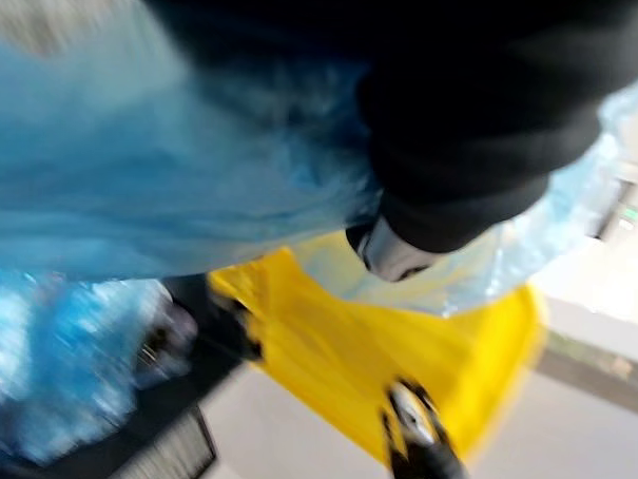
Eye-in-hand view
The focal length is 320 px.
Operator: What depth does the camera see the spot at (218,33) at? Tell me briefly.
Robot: Maybe 6.4 cm.
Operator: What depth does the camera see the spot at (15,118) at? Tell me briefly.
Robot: Maybe 8.7 cm.
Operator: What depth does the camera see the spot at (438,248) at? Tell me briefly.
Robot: Maybe 7.9 cm.
